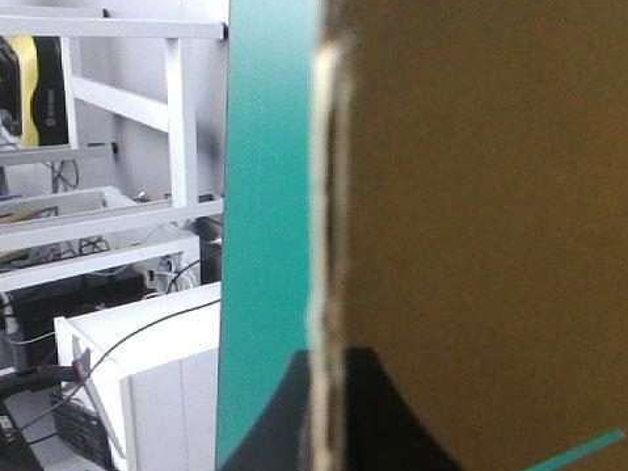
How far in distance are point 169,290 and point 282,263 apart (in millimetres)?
1811

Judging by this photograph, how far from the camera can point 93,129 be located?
115.43 inches

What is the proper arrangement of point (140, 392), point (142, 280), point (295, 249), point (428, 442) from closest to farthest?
point (428, 442)
point (295, 249)
point (140, 392)
point (142, 280)

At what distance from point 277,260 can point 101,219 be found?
1.843 m

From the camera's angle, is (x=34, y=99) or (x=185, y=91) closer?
(x=185, y=91)

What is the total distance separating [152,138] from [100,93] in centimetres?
30.9

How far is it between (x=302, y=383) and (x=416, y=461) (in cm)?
2.6

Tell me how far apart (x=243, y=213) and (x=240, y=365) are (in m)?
0.129

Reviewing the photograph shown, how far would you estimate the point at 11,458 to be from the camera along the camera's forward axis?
1.523 m

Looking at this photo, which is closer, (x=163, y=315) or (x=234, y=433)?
(x=234, y=433)

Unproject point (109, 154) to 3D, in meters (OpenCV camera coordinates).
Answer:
(-0.887, -0.354, 2.847)

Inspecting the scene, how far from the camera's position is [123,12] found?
8.203ft

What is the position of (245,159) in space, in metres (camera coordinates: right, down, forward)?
(-0.052, -0.059, 0.499)

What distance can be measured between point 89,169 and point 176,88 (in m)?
1.160

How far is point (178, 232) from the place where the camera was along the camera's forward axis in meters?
2.293

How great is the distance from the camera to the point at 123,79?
2.574 metres

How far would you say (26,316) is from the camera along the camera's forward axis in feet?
6.869

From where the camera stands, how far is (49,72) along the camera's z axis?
2.966 m

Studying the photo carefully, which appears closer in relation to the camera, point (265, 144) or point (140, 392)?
point (265, 144)

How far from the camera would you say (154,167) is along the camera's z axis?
99.26 inches

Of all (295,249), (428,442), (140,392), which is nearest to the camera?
(428,442)

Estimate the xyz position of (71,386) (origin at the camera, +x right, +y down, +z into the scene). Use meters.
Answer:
(-0.661, 0.412, 1.807)

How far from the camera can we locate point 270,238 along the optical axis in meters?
0.487
